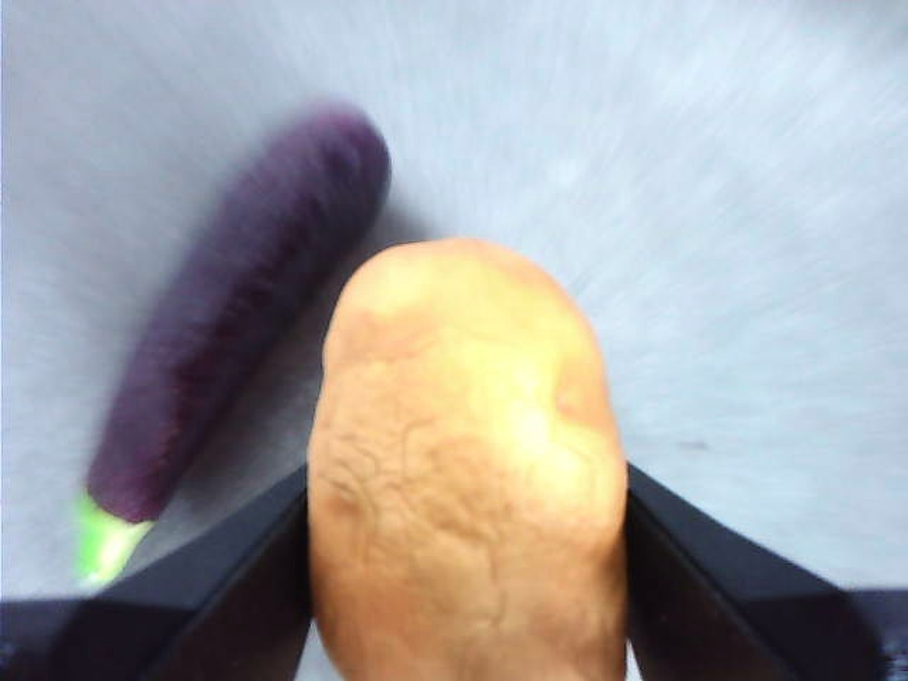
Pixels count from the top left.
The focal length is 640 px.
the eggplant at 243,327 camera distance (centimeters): 20.0
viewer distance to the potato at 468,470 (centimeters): 8.5
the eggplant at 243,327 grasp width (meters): 0.037
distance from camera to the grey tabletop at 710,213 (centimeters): 23.0
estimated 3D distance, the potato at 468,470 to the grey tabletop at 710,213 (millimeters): 180
